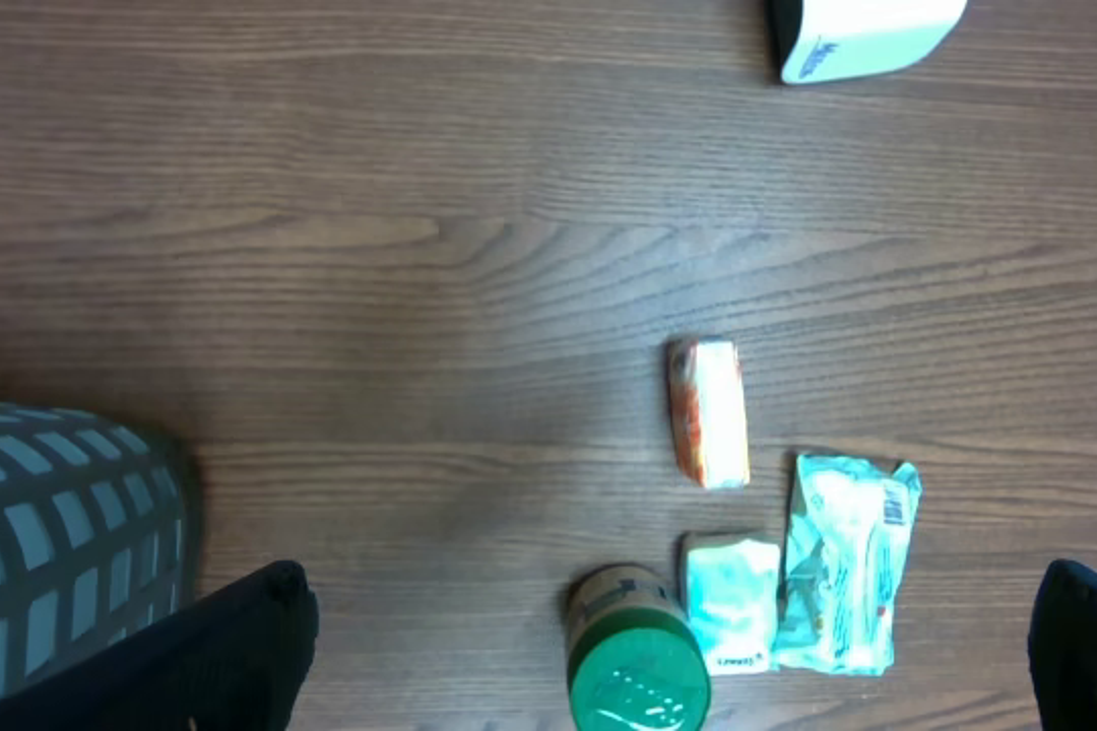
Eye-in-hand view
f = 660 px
the pale green printed packet at column 852, row 500 how wide
(in cm) Return JSON. Answer: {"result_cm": 6.4}
What's the end-to-end length of the pale green printed packet at column 852, row 500, in cm? Return JSON. Answer: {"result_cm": 11.6}
